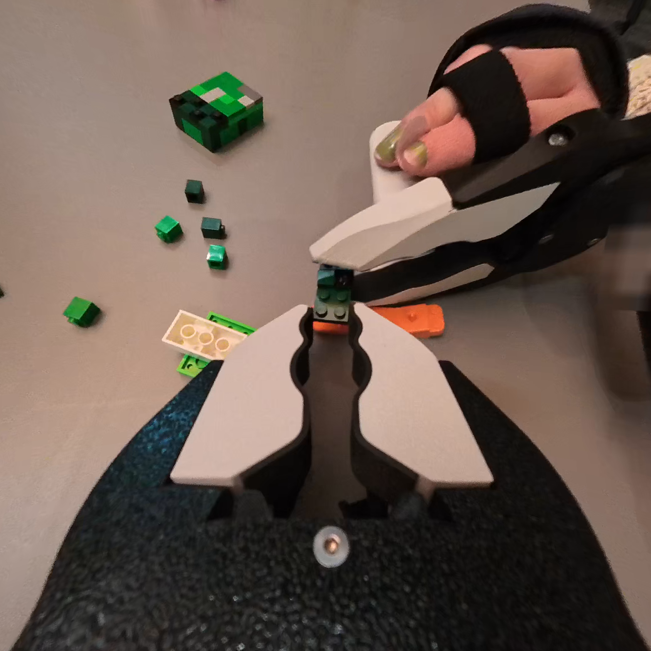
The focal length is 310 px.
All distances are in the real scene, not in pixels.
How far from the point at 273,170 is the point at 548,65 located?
0.146 m

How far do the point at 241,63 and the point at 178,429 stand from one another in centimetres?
28.3

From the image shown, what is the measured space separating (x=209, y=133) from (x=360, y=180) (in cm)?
9.8

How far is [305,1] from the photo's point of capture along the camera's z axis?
29.3cm

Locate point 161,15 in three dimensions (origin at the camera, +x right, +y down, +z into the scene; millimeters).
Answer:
(-129, -244, 250)

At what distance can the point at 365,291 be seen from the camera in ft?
0.514

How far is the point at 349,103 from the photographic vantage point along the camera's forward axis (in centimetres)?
24.4

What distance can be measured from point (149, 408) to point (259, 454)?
94 millimetres

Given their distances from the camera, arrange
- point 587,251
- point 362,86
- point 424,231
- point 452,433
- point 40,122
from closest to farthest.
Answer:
point 452,433 < point 424,231 < point 40,122 < point 587,251 < point 362,86

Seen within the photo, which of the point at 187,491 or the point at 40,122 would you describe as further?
the point at 40,122

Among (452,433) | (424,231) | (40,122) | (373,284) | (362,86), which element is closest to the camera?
(452,433)

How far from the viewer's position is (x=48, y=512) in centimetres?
11.7

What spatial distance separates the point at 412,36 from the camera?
29.9 cm

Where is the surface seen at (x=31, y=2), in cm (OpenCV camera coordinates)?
(-21.3, -23.4, 23.1)

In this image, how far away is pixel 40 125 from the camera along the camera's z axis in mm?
189

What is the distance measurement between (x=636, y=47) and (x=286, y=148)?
10.364 ft

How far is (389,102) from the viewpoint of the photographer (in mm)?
253

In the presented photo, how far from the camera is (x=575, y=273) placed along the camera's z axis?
0.210 m

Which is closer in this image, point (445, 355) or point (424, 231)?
point (424, 231)

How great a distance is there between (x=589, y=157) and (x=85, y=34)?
1.064 ft

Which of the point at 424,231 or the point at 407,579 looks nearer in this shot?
the point at 407,579

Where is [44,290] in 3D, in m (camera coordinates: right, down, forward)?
(-0.134, -0.016, 0.150)

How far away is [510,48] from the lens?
127mm
